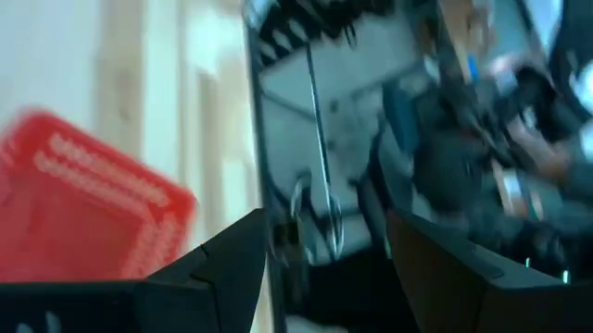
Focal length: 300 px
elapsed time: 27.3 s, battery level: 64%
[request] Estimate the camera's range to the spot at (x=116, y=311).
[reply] 36 mm
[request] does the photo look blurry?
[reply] yes, most of the photo looks blurry.
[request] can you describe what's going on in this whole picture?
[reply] it's a blurry, tilted view from a gripper, with its dark jaws along the bottom edge. a red plastic container sits on a pale wooden surface on the left. the right side is a cluttered, darker background with a grey floor and lots of dark shapes.
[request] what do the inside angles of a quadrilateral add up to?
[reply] 360 degrees
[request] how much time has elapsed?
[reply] 27.3 s have elapsed.
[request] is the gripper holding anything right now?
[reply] no, its dark jaws are open and don't seem to be holding anything.
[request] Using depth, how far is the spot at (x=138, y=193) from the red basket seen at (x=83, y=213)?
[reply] 44 mm
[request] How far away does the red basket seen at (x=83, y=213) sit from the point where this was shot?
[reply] 210 mm
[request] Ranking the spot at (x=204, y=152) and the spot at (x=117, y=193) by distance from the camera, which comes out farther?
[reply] The spot at (x=204, y=152)
